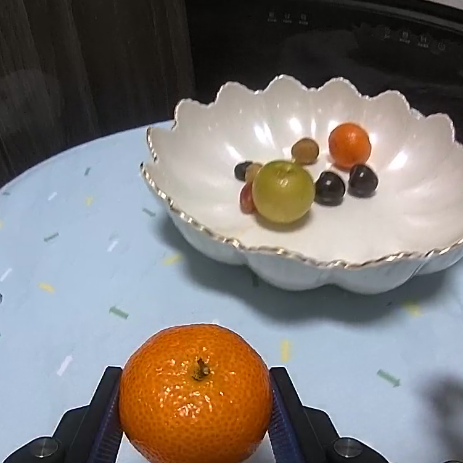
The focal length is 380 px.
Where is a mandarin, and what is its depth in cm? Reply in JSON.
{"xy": [193, 388], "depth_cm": 9.3}
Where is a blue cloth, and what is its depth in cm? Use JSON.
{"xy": [87, 268], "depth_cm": 28.9}
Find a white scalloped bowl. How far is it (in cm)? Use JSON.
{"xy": [426, 213], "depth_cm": 27.0}
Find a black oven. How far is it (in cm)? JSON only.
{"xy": [447, 40], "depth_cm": 35.0}
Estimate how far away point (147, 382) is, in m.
0.097
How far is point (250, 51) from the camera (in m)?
0.560
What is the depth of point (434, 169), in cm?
28.4
